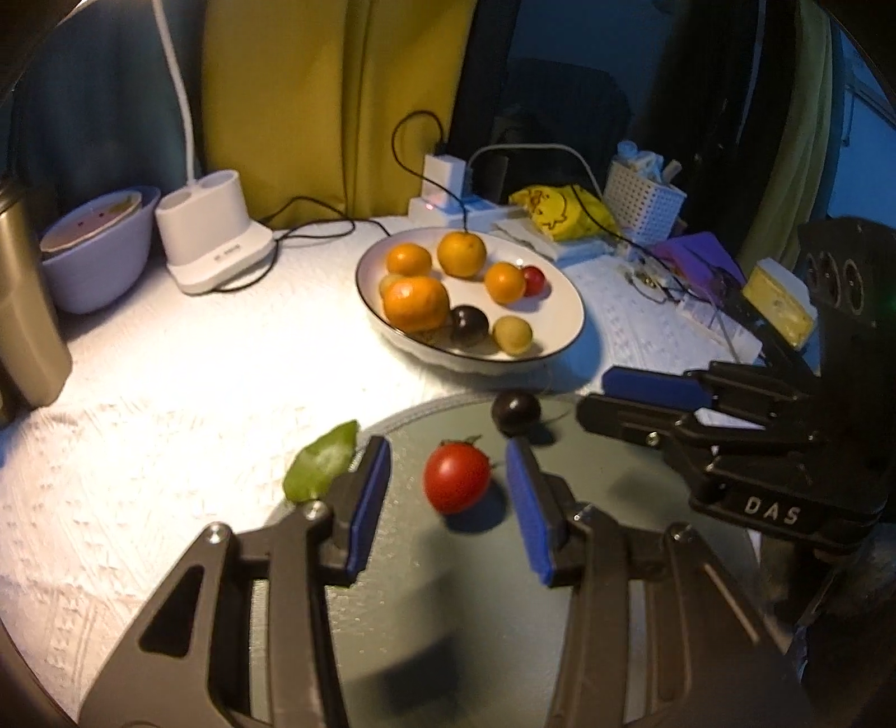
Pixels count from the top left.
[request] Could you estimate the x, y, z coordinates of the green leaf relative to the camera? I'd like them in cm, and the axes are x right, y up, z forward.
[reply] (-6.0, -4.8, 16.4)
